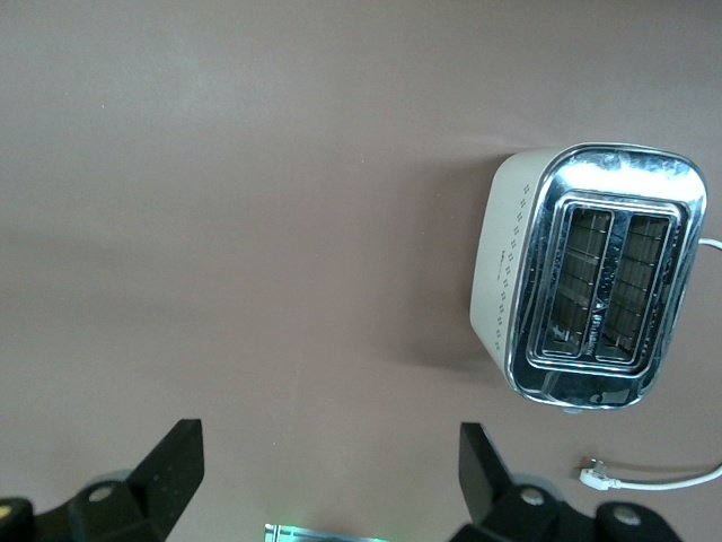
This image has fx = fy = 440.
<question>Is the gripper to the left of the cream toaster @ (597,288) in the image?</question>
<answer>Yep</answer>
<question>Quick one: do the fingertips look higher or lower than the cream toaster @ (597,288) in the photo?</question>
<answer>In the photo, the fingertips appear lower than the cream toaster @ (597,288).</answer>
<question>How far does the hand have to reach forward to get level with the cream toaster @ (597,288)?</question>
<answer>Ignoring sideways offset, the cream toaster @ (597,288) is ahead of the fingertips along the tool axis by 9.4 in.</answer>
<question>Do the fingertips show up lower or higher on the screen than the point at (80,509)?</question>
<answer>The fingertips are higher in the picture.</answer>
